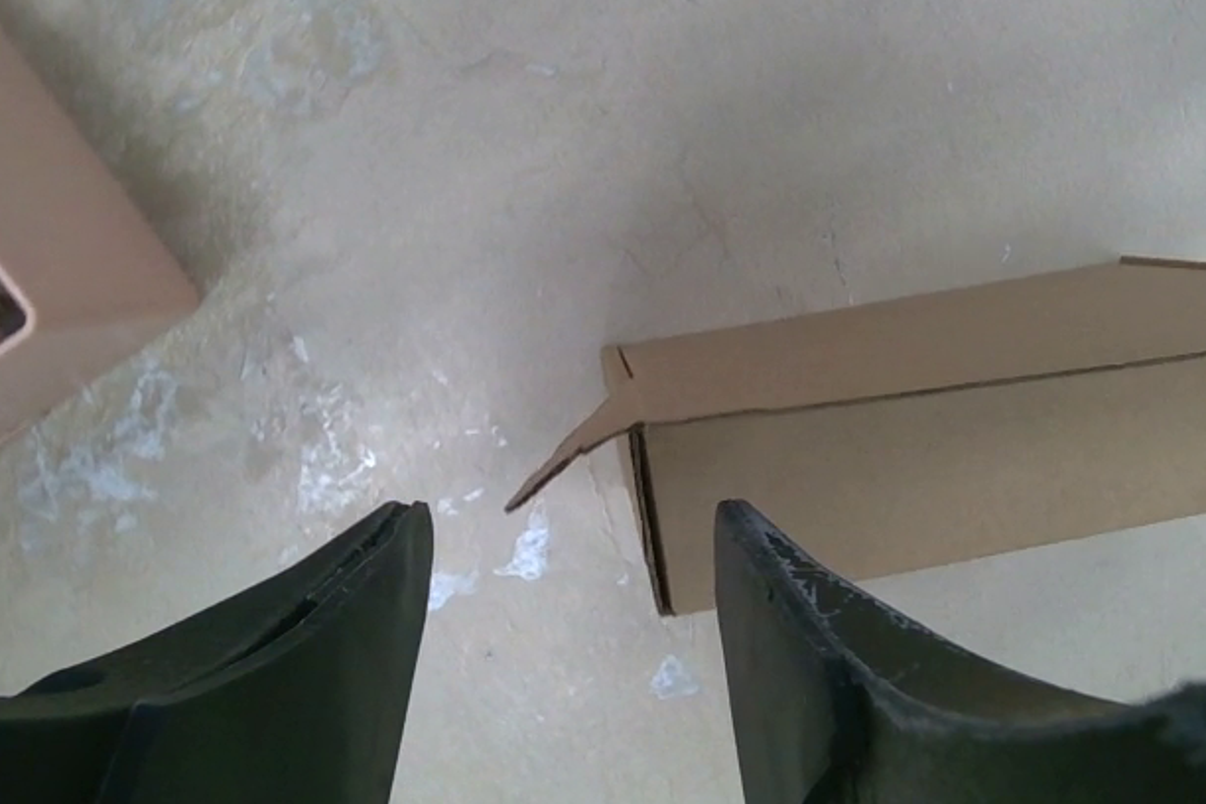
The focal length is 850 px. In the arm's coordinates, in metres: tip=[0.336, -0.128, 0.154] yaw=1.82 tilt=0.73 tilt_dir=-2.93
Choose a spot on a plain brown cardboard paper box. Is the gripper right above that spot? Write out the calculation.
Plain brown cardboard paper box: at (1051, 408)
Going straight down, the gripper lands at: (575, 412)
Error right in the image ≈ 0.113 m
Error up in the image ≈ 0.013 m
Image right, in the arm's axes = (cos(yaw), sin(yaw)) = (cos(1.82), sin(1.82)) = (-0.247, 0.969)
Image up, in the arm's axes = (-sin(yaw), cos(yaw)) = (-0.969, -0.247)
Move = error right · image right + error up · image up = 0.113 · (-0.247, 0.969) + 0.013 · (-0.969, -0.247) = (-0.041, 0.106) m
Goal = tip + move = (0.336, -0.128) + (-0.041, 0.106) = (0.295, -0.022) m
Length of the move = √((-0.041)² + 0.106²) = 0.114 m
Lined up (within 0.02 m)? 0.114 ≥ 0.02, so no
